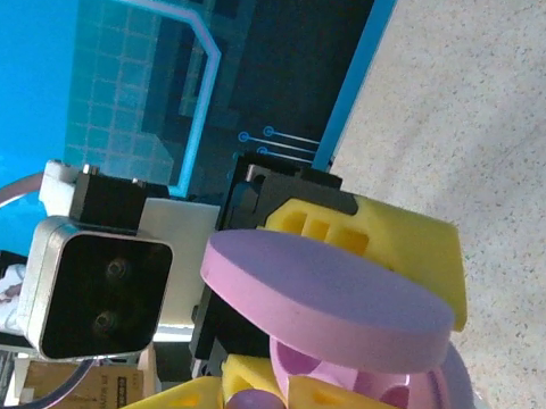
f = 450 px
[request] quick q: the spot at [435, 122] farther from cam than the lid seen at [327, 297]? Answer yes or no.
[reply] yes
